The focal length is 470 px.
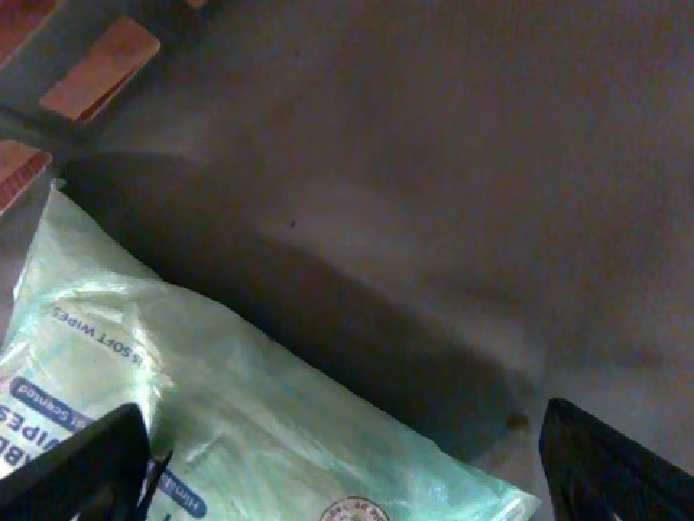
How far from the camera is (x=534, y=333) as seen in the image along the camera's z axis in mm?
106

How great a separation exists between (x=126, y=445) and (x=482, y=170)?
0.303ft

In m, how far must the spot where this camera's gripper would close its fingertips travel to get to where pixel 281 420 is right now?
0.013

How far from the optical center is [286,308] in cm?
11.8

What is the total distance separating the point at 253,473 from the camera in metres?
0.092

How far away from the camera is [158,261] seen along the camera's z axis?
125mm

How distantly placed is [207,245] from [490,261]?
70mm

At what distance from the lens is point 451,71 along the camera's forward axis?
10.8 centimetres

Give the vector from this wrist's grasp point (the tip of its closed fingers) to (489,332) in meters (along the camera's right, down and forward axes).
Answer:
(0.033, -0.017, 0.013)

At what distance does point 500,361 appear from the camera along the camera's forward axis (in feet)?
0.354

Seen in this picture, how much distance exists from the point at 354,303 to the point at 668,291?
69 millimetres

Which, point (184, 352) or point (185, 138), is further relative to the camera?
point (185, 138)

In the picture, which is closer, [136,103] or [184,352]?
[184,352]

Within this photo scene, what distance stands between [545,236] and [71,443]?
0.100m

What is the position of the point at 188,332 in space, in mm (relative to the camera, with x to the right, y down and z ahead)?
(-34, 15, 102)

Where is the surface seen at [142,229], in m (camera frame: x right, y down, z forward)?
(-0.054, -0.008, 0.125)

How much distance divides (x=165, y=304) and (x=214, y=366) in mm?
18

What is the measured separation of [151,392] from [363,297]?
0.051 metres

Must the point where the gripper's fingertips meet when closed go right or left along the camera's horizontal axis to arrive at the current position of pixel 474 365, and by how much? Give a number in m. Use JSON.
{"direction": "right", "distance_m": 0.030}

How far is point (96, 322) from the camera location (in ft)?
0.340

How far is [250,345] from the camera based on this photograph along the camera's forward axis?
10.4cm

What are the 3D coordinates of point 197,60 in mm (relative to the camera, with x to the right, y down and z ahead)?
(-38, -51, 120)

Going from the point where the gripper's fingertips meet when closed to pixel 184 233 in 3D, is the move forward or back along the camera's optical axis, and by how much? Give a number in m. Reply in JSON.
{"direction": "forward", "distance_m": 0.027}

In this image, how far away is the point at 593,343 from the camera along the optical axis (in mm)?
104

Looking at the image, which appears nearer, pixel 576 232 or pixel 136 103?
pixel 576 232
